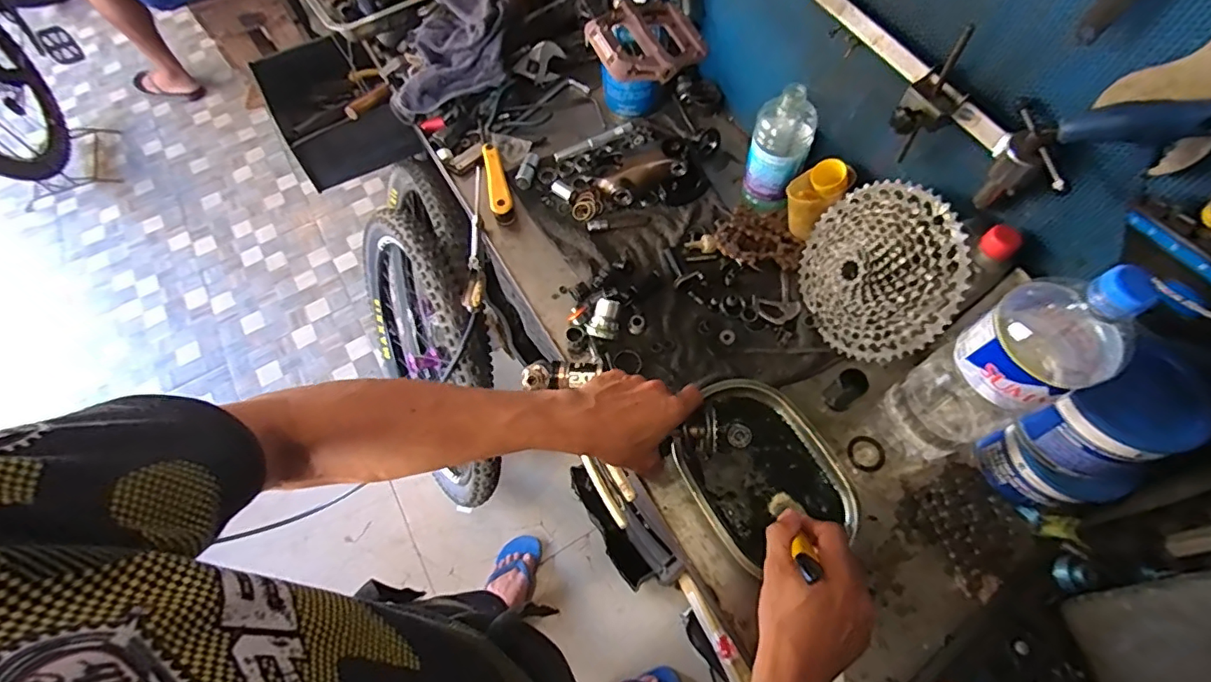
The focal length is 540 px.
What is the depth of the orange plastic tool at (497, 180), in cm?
79.9
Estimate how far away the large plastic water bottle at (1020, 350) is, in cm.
49.1
